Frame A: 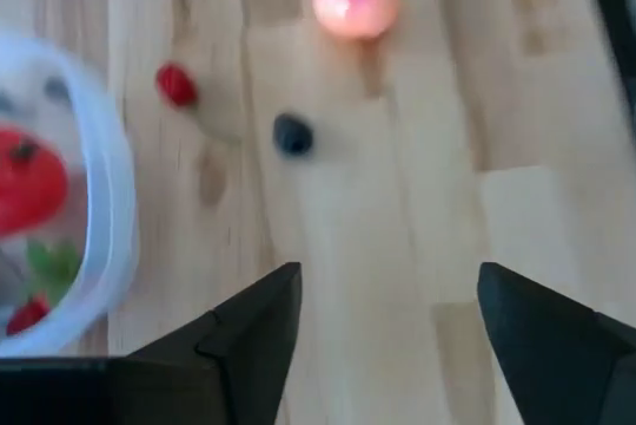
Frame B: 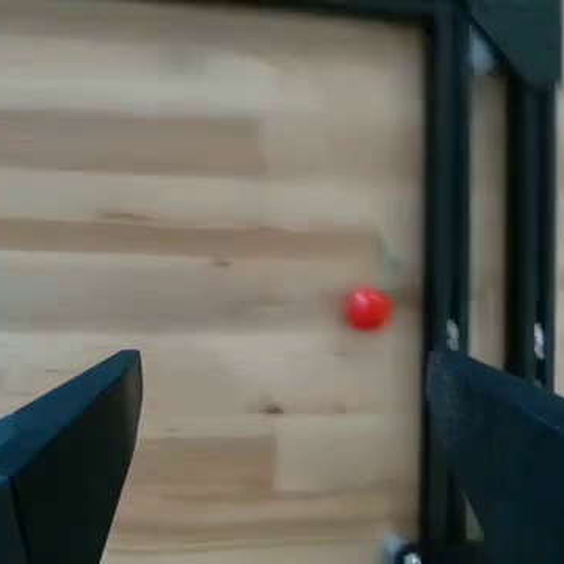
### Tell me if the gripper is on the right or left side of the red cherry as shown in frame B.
Left

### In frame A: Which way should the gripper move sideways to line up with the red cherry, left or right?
Left

